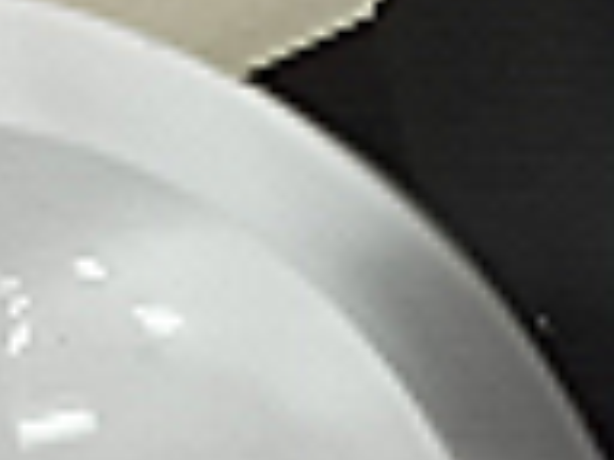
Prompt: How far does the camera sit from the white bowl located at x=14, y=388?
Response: Somewhere near 6.9 inches.

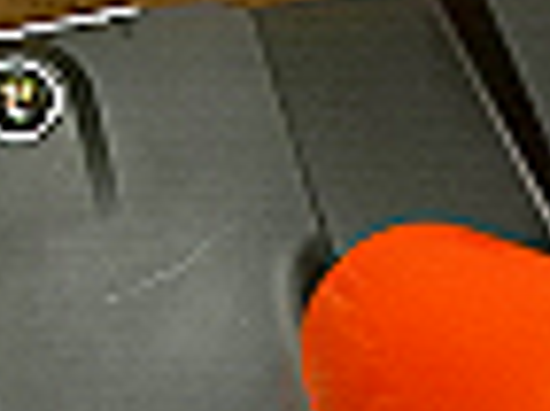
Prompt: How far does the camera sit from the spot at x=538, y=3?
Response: Somewhere near 22.4 inches.

